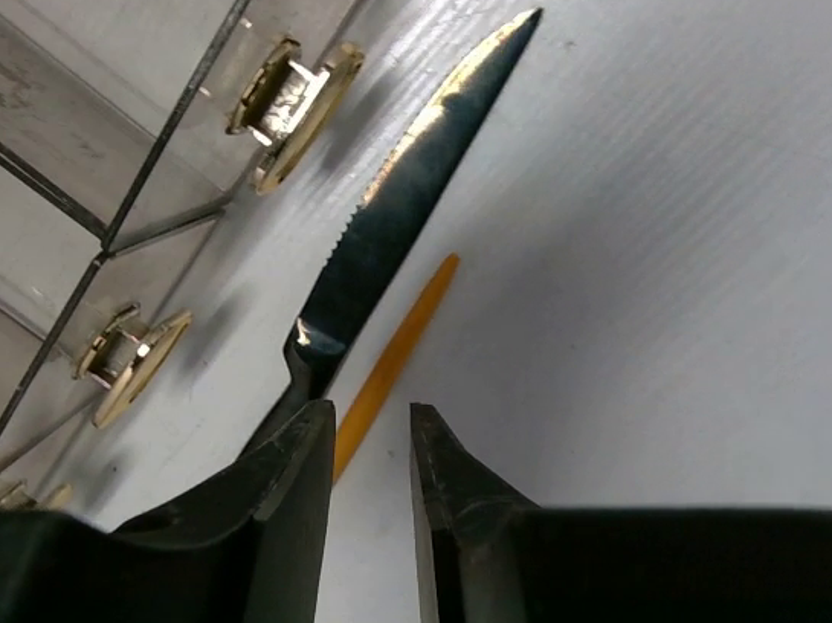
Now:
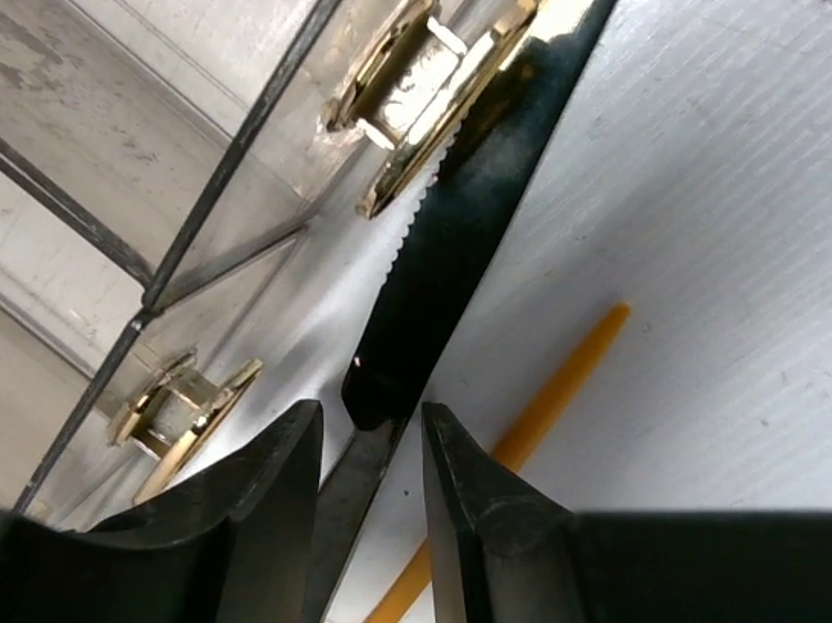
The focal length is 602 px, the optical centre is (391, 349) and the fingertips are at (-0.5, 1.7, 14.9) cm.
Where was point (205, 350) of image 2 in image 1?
[147, 307]
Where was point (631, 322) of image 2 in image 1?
[461, 269]
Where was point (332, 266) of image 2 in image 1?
[244, 243]
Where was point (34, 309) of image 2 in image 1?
[0, 288]
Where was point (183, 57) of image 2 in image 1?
[123, 83]
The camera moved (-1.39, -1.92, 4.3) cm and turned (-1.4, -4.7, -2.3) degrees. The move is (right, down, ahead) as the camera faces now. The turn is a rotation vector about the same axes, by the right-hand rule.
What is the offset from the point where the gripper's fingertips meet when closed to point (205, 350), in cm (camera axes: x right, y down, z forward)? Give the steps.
Match in image 1: (147, 307)
Lens distortion: small
Corrected for the turn = (147, 307) rotated by (1.4, 4.7, 2.3) degrees = (204, 285)
Shift in y = 285 - 350 = -65 px
Pixels from centre = 285 - 349 = -64 px
Depth = (focal length · move down - pixels from centre · move ahead) / shift = (602 · (-1.92) - (-64) · 4.3) / (-65) = (-1155.84 - (-275.2)) / (-65) = -880.64 / (-65) = 13.5 cm
Right of the camera = (x - centre x) · depth / focal length = (205 - 391) · 13.5 / 602 = -4.2 cm
Down from the camera = (y - centre y) · depth / focal length = (350 - 349) · 13.5 / 602 = 0.0 cm
From the fingertips = (right, down, depth) - fingertips = (-4.2, 0.0, 13.5) - (-0.5, 1.7, 14.9) = (-3.7, -1.7, -1.4) cm
If I closed now, would that point be between the fingertips? no
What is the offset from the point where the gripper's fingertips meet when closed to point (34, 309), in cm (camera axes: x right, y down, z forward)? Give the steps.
Match in image 1: (0, 288)
Lens distortion: small
Corrected for the turn = (0, 288) rotated by (1.4, 4.7, 2.3) degrees = (69, 262)
Shift in y = 262 - 309 = -47 px
Pixels from centre = 262 - 349 = -87 px
Depth = (focal length · move down - pixels from centre · move ahead) / shift = (602 · (-1.92) - (-87) · 4.3) / (-47) = (-1155.84 - (-374.1)) / (-47) = -781.74 / (-47) = 16.6 cm
Right of the camera = (x - centre x) · depth / focal length = (34 - 391) · 16.6 / 602 = -9.8 cm
Down from the camera = (y - centre y) · depth / focal length = (309 - 349) · 16.6 / 602 = -1.1 cm
From the fingertips = (right, down, depth) - fingertips = (-9.8, -1.1, 16.6) - (-0.5, 1.7, 14.9) = (-9.3, -2.8, 1.7) cm
If I closed now, would that point be between the fingertips? no
